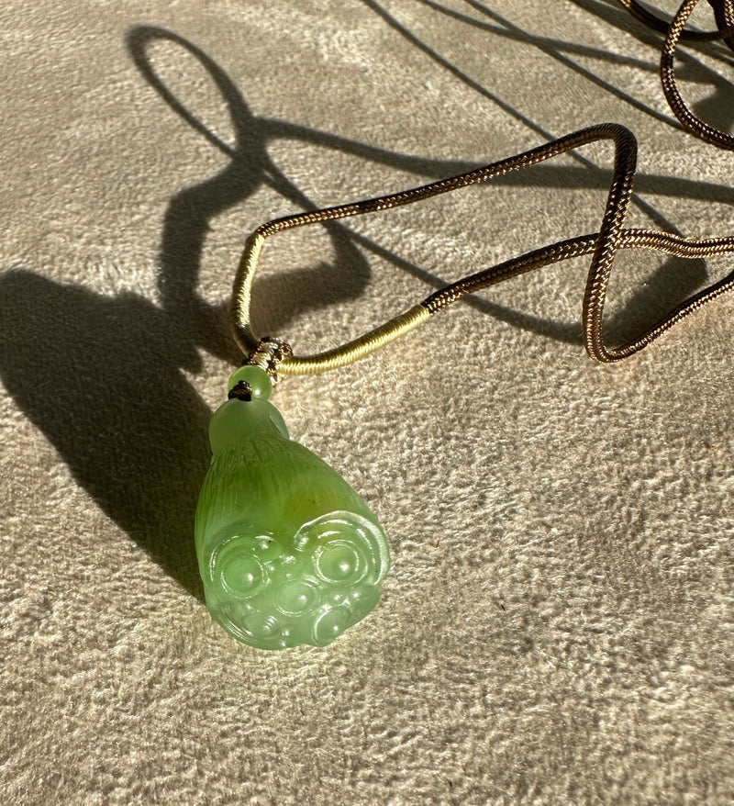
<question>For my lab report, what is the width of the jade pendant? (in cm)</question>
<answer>2.1</answer>
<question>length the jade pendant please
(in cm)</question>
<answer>3.4</answer>
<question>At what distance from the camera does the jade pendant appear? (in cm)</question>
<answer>17.1</answer>
